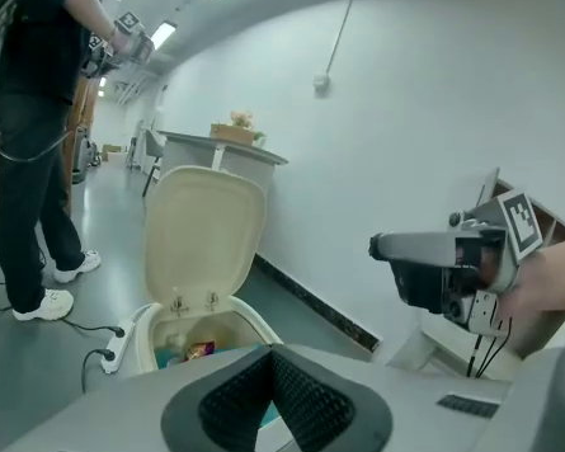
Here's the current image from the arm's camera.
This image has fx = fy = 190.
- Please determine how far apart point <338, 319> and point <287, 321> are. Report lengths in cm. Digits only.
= 32.5
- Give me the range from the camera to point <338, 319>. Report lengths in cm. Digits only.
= 106.7
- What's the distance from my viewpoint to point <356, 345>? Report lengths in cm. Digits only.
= 95.9
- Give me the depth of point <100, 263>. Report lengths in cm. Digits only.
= 82.7
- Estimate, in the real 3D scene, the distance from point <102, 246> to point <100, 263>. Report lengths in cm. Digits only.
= 21.3
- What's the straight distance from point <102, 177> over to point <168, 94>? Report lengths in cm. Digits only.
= 198.4
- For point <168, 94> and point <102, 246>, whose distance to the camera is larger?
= point <168, 94>
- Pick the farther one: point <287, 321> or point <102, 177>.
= point <102, 177>
